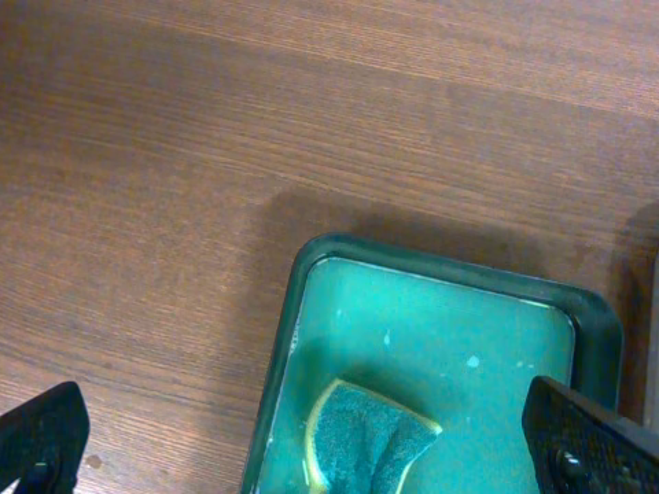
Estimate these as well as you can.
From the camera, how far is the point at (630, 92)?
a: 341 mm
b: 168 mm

a: 341 mm

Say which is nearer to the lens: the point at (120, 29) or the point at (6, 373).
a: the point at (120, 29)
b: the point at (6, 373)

b: the point at (6, 373)

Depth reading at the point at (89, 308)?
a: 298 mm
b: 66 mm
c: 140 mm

a: 298 mm

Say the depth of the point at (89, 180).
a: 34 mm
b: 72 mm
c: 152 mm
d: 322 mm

d: 322 mm

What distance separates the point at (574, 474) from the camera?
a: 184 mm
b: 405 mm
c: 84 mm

c: 84 mm

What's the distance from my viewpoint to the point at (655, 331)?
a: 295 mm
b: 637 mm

a: 295 mm

